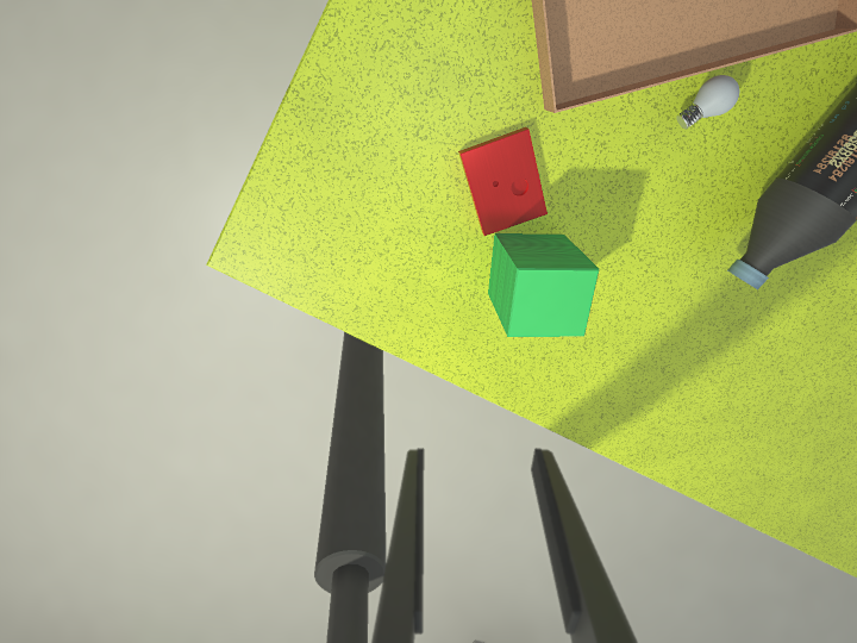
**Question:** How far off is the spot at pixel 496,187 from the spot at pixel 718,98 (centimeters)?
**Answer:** Approx. 17.8 centimeters

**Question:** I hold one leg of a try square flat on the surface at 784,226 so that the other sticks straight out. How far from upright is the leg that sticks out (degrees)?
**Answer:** Approx. 55 deg

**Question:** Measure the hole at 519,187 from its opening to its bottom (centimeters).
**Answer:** Approx. 0.5 centimeters

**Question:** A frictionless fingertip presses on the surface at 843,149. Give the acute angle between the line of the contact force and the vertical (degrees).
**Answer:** Approx. 58 deg

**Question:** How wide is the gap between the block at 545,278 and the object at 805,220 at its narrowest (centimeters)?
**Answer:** Approx. 14.7 centimeters

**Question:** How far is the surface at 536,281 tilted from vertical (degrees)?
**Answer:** Approx. 90 deg

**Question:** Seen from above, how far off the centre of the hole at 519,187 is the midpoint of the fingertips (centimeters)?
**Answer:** Approx. 9.0 centimeters

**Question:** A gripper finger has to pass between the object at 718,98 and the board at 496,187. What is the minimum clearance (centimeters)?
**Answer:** Approx. 11.6 centimeters

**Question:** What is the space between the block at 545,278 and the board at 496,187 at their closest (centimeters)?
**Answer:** Approx. 0.4 centimeters

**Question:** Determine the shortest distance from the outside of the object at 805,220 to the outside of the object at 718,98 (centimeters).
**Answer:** Approx. 7.5 centimeters

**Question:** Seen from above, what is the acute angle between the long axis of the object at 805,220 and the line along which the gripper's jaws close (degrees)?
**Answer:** Approx. 61 deg

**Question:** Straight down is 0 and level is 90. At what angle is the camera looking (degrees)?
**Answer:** Approx. 29 deg

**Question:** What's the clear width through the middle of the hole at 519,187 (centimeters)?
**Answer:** Approx. 1.5 centimeters

